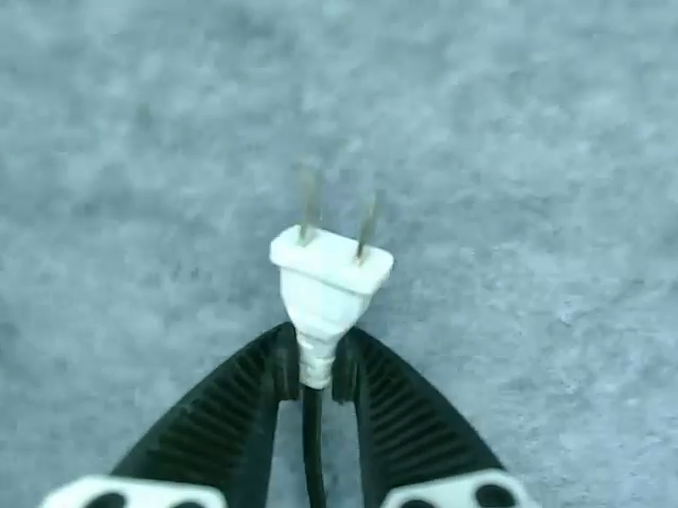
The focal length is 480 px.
How far does the camera sit from the spot at (49,207) (centimeters)? Leave out the unit.

10.1

The white two-prong plug located at (329,273) closer than 20 cm to the lens?

Yes

Along the viewing direction, how far away is the spot at (405,237) (centimeters)? Leave out the unit.

10.6

Determine the distance from the spot at (337,348) to the white two-prong plug located at (329,273). (in centimeters) Leave out the unit.

2.6

Could you figure out which of the spot at (637,23) and the spot at (337,348) is farther away?

spot at (337,348)

